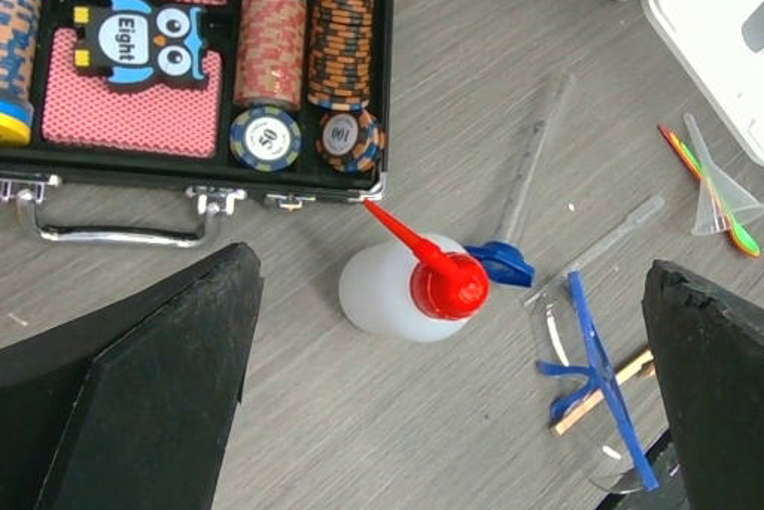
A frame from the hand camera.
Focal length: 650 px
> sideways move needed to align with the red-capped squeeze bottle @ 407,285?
Estimate: 26mm to the left.
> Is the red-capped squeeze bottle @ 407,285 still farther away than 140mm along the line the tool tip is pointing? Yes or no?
No.
